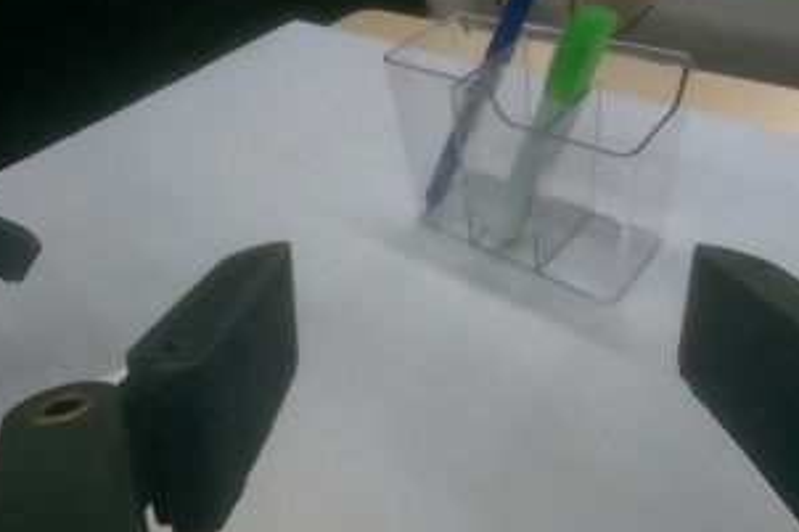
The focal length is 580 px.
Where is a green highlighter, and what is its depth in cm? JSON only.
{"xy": [591, 27], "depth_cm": 24.3}
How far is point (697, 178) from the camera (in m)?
0.336
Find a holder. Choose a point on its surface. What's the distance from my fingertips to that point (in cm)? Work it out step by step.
Where the fingertips would meet: at (481, 271), depth ≈ 11.2 cm
Holder: at (543, 186), depth ≈ 25.3 cm
Forward = object depth - fingertip depth = 25.3 - 11.2 = 14.1 cm
Right of the fingertips ≈ 3.9 cm
Down from the fingertips ≈ -2.9 cm
Distance = √(forward² + right² + down²) = √(14.1² + 3.9² + (-2.9)²) = 14.9 cm
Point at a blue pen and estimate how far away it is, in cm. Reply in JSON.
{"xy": [504, 35], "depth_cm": 27.8}
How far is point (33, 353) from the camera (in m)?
0.298
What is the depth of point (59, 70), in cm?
92.9
